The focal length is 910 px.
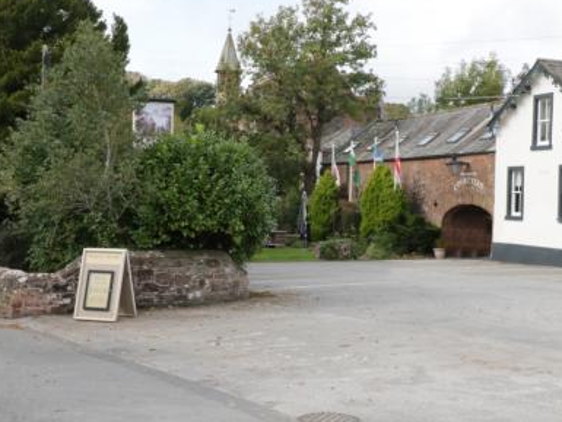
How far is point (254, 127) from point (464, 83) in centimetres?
2693

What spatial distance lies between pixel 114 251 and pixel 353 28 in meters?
34.4

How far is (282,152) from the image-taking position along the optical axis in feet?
153

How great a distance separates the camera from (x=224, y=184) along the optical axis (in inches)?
646

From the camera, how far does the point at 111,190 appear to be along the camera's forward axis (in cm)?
1605

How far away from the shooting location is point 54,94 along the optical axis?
16647 millimetres

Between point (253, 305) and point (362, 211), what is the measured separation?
2622cm

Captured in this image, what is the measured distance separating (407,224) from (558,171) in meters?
9.81

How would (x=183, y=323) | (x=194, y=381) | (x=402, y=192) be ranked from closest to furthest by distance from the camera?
(x=194, y=381)
(x=183, y=323)
(x=402, y=192)

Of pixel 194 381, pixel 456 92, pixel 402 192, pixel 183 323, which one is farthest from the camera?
pixel 456 92

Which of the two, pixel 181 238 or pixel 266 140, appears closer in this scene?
pixel 181 238

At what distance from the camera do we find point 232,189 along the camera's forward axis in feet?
53.8

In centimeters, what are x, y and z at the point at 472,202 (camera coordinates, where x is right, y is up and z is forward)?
(801, 37, 3799)

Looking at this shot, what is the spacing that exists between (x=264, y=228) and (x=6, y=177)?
474cm

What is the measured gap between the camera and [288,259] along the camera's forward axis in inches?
1462

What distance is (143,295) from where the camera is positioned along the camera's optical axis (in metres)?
16.0

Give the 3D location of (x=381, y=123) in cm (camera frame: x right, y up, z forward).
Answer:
(566, 492, 5113)

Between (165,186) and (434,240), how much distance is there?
25443mm

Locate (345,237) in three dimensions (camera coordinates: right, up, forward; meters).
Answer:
(3.06, -1.25, 43.37)

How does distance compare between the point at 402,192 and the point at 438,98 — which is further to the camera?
the point at 438,98

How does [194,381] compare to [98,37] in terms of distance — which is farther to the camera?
[98,37]

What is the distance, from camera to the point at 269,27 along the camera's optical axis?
46505mm

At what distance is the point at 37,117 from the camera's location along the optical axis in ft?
55.5
